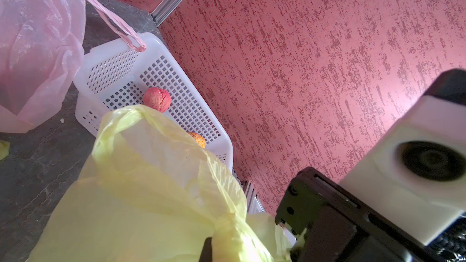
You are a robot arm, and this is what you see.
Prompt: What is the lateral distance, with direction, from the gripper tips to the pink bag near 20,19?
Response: Left 197mm.

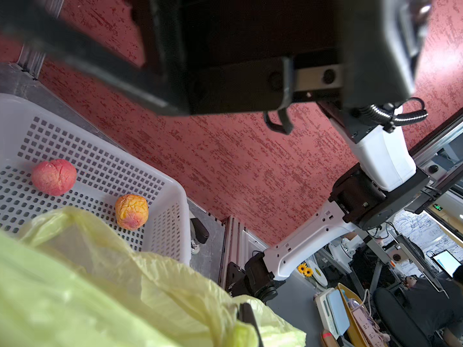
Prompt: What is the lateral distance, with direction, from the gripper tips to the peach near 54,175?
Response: Left 311mm.

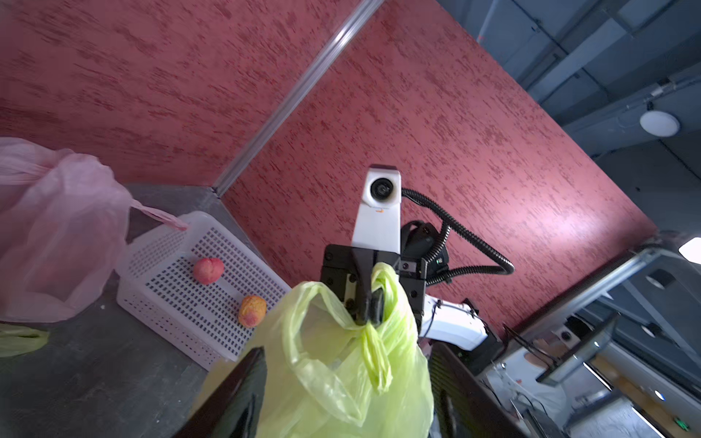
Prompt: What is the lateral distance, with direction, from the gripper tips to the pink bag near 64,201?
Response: Left 377mm.

